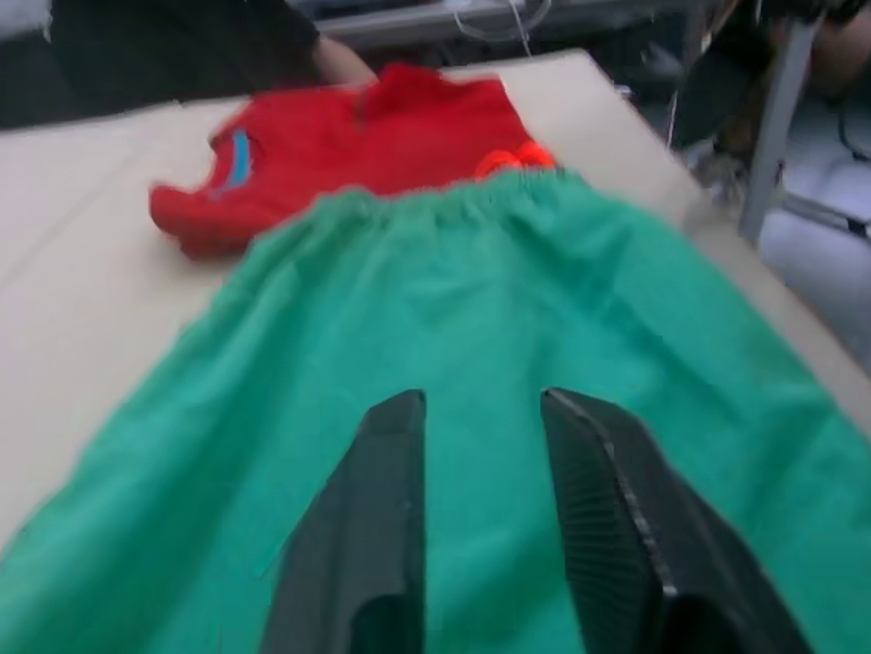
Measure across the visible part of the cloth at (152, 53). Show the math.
Actual size ≈ 35.3 cm
Edges: (55, 53), (309, 53)
Size in pixels = 309 - 55 = 254 px
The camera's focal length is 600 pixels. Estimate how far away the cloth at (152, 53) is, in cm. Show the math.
Distance from the camera = focal length × actual size / size in pixels = 600 × 35.3 / 254 = 83.4 cm
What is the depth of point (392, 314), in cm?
23.7
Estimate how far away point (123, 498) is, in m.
0.166
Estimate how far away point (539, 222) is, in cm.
26.4
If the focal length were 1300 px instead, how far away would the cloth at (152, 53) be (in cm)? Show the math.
Distance from the camera = focal length × actual size / size in pixels = 1300 × 35.3 / 254 = 180.7 cm
